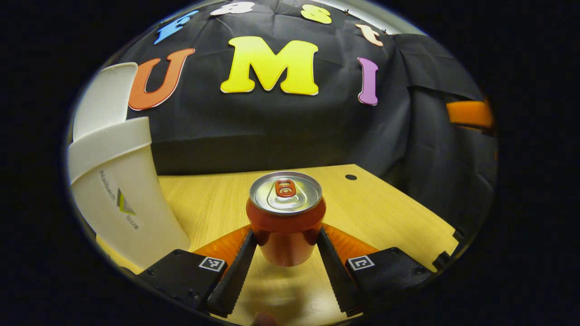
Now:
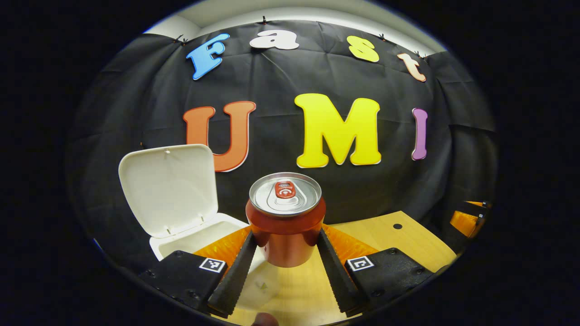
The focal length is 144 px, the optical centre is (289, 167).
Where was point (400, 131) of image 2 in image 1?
[342, 72]
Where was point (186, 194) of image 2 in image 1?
out of view
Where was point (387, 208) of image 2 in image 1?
[337, 157]
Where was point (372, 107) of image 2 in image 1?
[309, 47]
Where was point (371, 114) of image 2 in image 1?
[307, 52]
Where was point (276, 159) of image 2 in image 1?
[201, 86]
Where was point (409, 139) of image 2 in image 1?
[354, 81]
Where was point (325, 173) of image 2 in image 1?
[251, 99]
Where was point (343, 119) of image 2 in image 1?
[275, 53]
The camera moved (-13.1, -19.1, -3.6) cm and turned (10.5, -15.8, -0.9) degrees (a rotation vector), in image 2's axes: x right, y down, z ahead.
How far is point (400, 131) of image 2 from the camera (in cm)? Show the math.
In image 1: (342, 72)
Lens distortion: too large to triangulate
Estimated depth ≈ 47.4 cm
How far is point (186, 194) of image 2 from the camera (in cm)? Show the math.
In image 1: out of view, so can't triangulate
Estimated depth ≈ 21.9 cm
